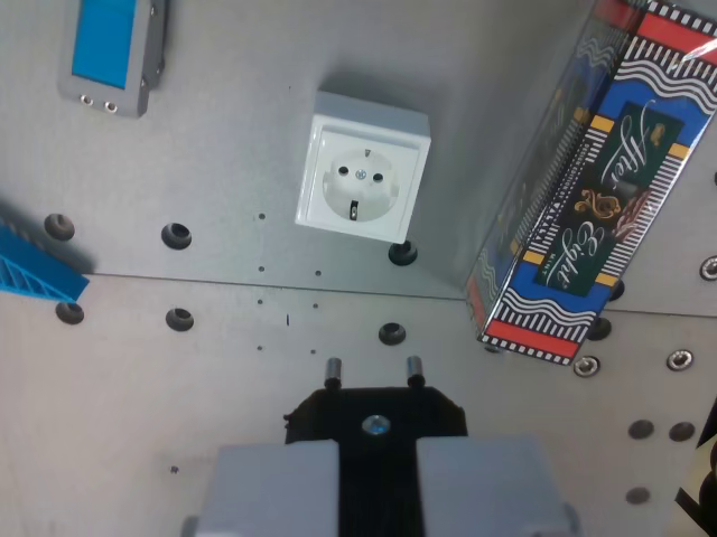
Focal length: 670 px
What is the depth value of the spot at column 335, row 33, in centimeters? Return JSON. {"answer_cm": 36.2}
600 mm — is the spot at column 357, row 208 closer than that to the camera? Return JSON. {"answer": true}
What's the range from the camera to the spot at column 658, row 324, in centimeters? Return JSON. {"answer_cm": 44.7}
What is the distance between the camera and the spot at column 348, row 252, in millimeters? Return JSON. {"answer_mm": 421}
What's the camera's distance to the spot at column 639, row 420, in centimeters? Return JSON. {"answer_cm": 48.3}
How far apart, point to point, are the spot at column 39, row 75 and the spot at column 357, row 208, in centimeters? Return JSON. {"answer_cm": 18.8}
